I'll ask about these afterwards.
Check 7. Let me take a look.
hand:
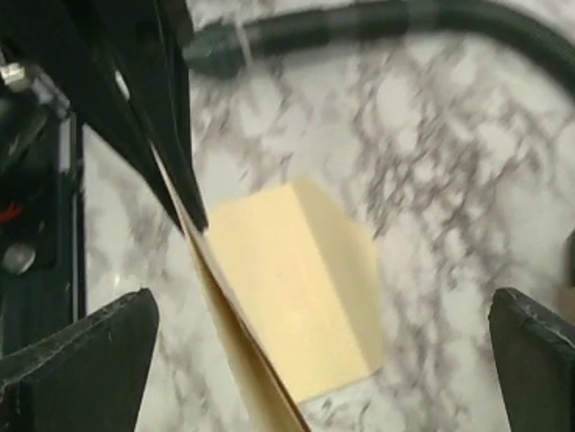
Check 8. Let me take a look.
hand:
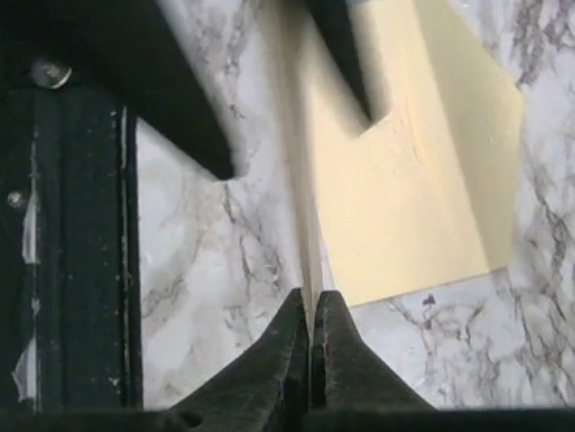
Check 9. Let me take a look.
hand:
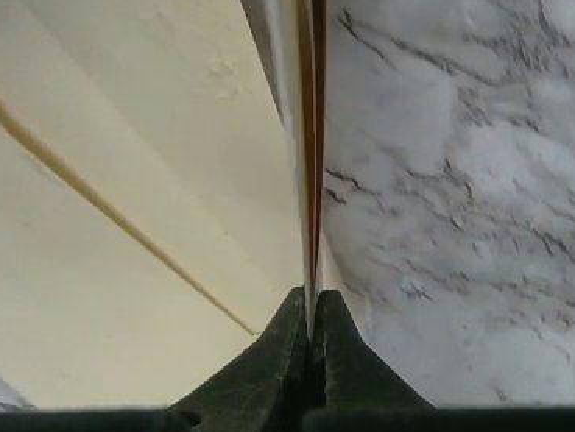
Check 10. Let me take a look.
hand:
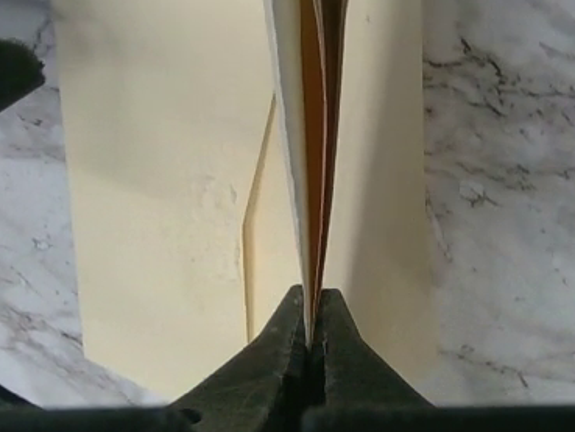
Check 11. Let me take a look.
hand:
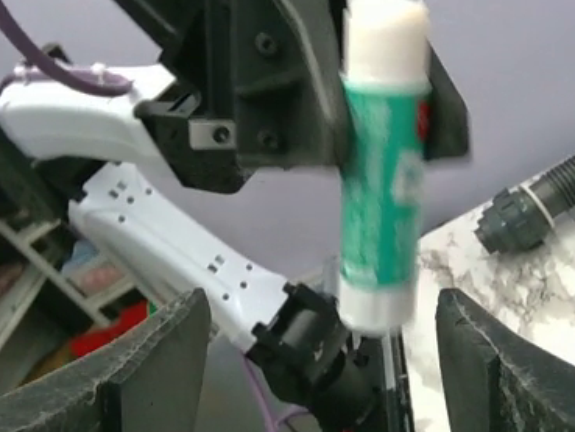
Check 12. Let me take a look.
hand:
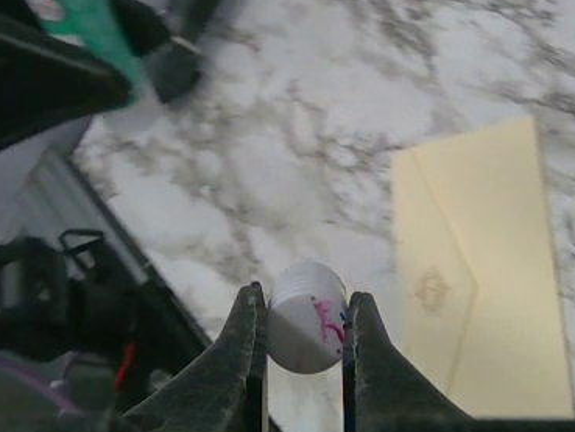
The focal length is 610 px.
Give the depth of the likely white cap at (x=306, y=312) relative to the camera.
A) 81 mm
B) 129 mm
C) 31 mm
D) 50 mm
B
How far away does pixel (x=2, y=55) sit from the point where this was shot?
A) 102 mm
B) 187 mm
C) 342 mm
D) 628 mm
B
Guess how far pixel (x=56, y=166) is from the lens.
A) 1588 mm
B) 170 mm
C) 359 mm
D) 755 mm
D
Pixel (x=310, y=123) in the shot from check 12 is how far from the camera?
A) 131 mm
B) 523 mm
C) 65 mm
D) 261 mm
B
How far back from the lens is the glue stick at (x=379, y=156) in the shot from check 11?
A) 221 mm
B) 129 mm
B
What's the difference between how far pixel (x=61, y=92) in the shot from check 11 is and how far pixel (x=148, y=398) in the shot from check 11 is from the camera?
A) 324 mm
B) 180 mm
A
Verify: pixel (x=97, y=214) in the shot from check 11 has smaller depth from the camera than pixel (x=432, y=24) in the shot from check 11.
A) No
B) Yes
B
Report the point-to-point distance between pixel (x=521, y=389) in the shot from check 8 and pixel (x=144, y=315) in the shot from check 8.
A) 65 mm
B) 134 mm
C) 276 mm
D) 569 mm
C
